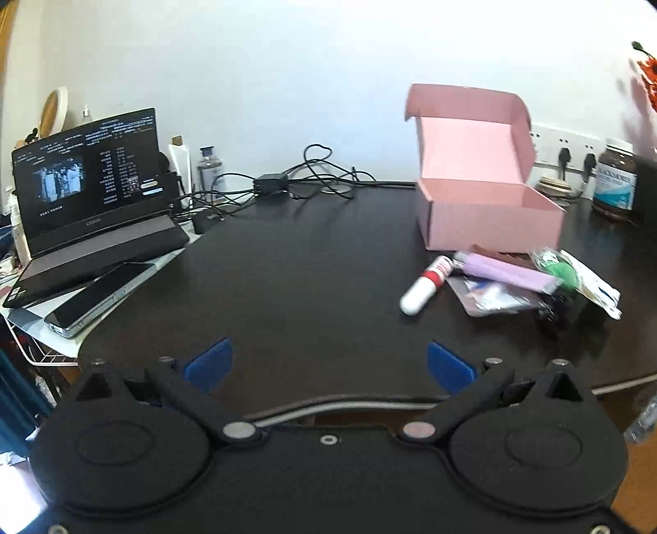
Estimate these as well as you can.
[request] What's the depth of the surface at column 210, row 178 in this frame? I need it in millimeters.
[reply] ~701 mm
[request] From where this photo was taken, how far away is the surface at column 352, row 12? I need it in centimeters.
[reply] ~50.9 cm
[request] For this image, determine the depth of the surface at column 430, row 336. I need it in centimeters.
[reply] ~21.4 cm
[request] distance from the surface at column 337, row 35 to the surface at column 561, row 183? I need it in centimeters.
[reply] ~59.5 cm
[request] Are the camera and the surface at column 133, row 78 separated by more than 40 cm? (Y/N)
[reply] Y
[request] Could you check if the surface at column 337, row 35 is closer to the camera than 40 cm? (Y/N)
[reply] N
